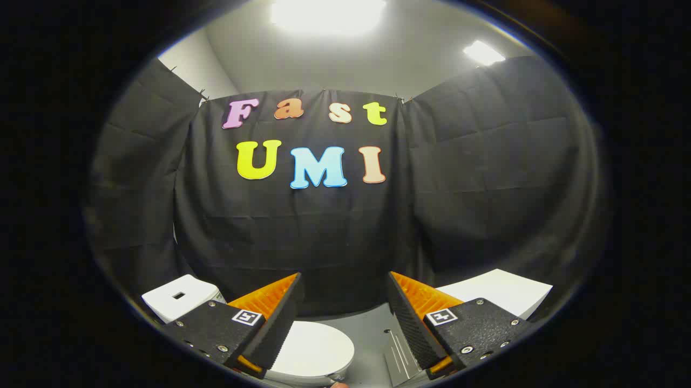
Q1. From this vantage point, how far off is the spot at (x=452, y=312)? No need to be exact.
A1. ~7 cm

Q2. When you look at this picture and think about how far things are from the camera, which would you say is nearer, the spot at (x=392, y=110) or the spot at (x=373, y=263)?
A2. the spot at (x=373, y=263)

Q3. Checking: how far is the spot at (x=307, y=218) from my camera right now? No need to be exact.
A3. ~110 cm

Q4. How far away does the spot at (x=307, y=167) sit from the point where this was shot? No need to be exact.
A4. ~115 cm

Q5. How far into the scene is the spot at (x=367, y=205), counting from the camera? No need to be exact.
A5. ~121 cm

